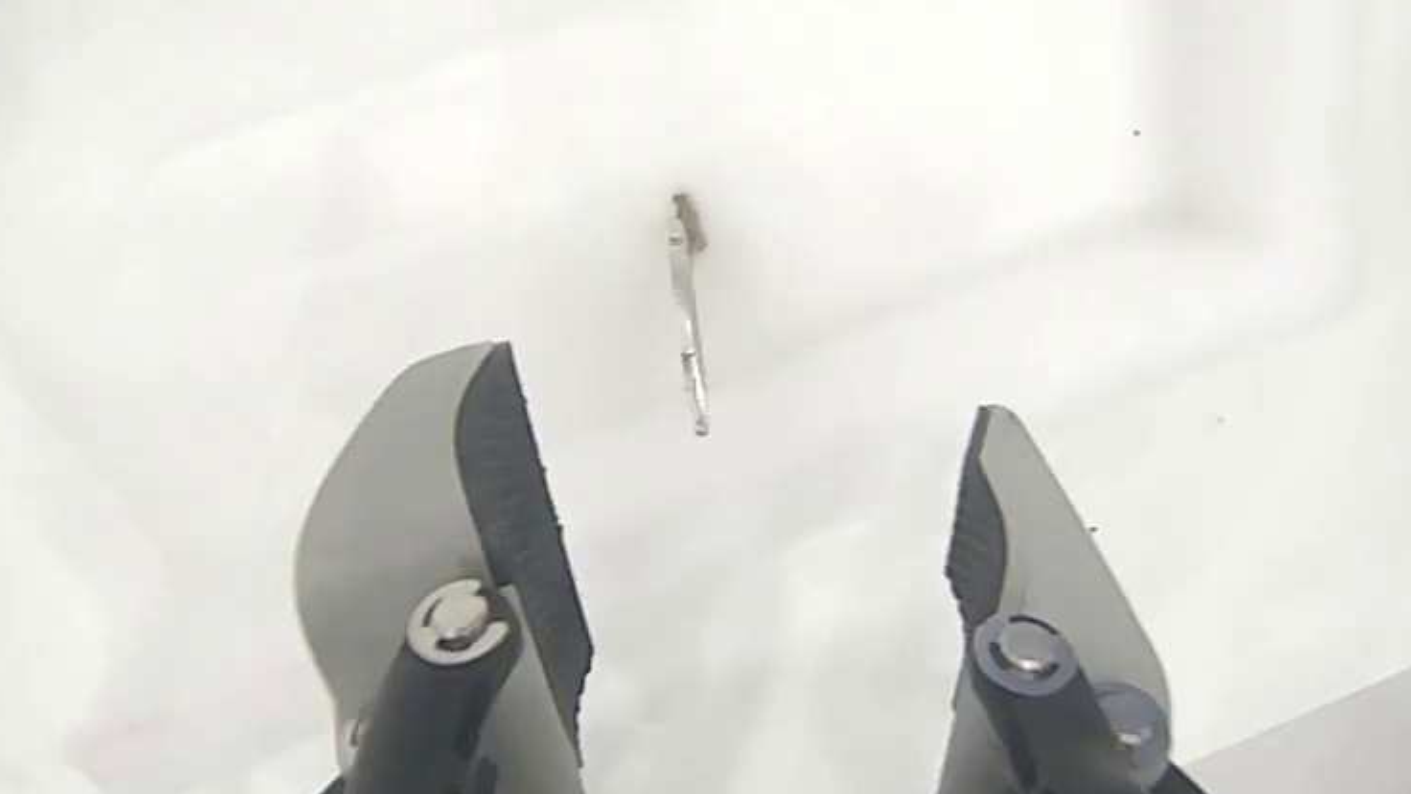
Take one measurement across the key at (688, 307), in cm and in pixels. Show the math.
Actual span ≈ 4.9 cm
Opposite edges: (686, 192), (690, 416)
Span in pixels = √((690 − 686)² + (416 − 192)²) = 224 px
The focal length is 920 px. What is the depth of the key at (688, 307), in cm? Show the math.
Distance from the camera = focal length × actual span ÷ span in pixels = 920 × 4.9 ÷ 224 = 20.1 cm
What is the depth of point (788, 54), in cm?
17.6
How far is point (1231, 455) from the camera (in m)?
0.264
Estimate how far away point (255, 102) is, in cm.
15.1
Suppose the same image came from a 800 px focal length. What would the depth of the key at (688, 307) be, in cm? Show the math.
Distance from the camera = focal length × actual span ÷ span in pixels = 800 × 4.9 ÷ 224 = 17.5 cm
